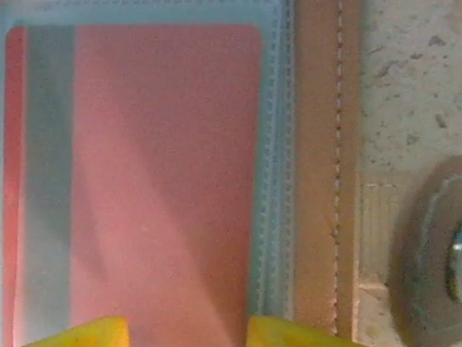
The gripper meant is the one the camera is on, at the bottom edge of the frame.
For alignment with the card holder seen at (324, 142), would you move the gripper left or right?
right
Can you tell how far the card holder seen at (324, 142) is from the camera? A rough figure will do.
9 centimeters
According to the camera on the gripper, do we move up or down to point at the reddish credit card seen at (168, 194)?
up
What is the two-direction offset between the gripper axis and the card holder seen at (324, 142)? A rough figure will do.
3 centimeters right, then 3 centimeters up
